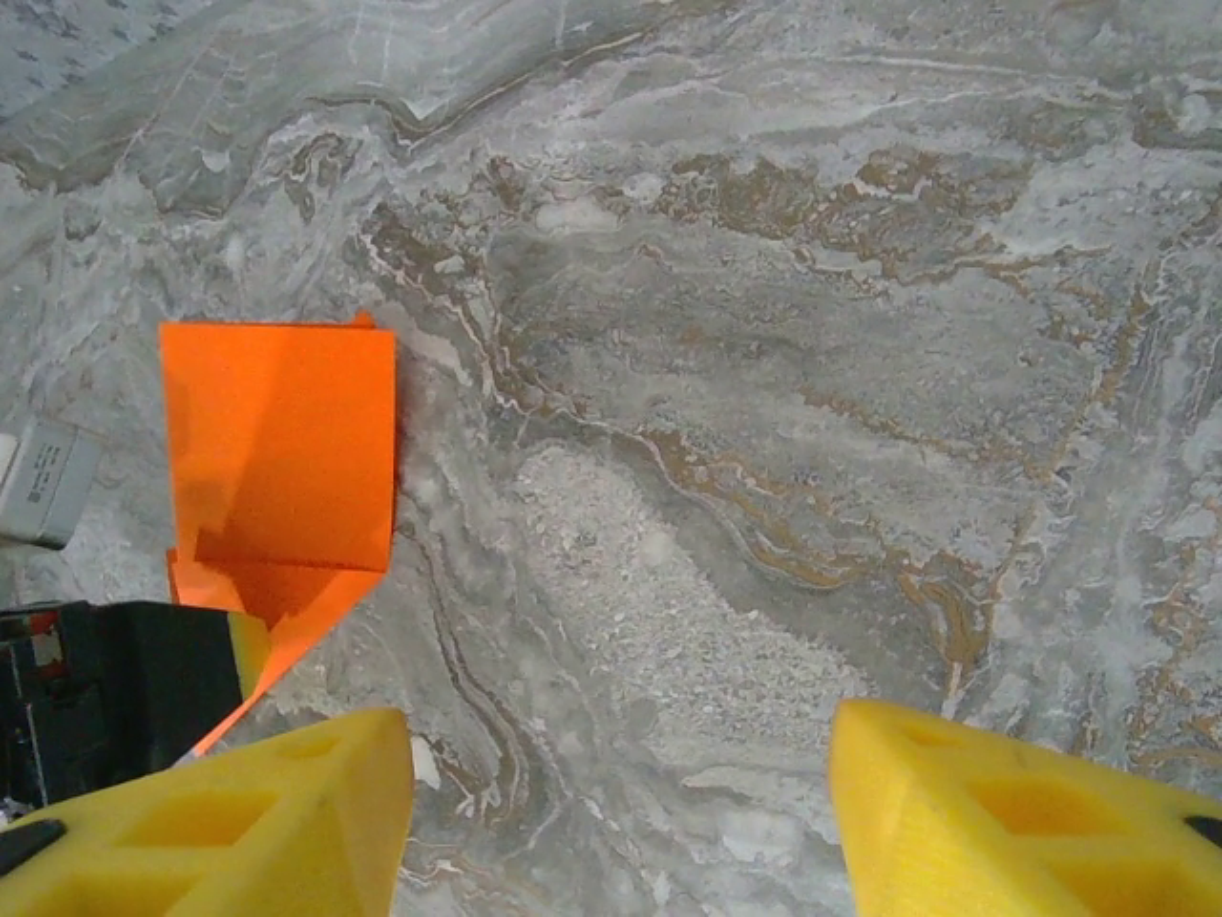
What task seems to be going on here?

Possibly folding or handling orange paper

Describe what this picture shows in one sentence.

Two yellow gripper fingers reach over a grey and brown marble-patterned surface, with a folded orange piece that looks like paper, a dark object with a yellow tip and a small grey box-like object on the left.

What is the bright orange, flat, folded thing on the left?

A folded piece of orange paper

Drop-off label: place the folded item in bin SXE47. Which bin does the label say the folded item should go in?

The folded item should go in bin SXE47.

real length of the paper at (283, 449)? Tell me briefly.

Measured end to end, the paper at (283, 449) is approximately 14.9 cm.

